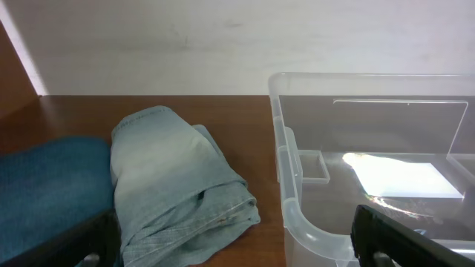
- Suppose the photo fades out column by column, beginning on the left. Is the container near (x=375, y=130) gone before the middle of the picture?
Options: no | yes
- no
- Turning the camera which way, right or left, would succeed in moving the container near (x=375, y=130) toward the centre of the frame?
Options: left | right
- right
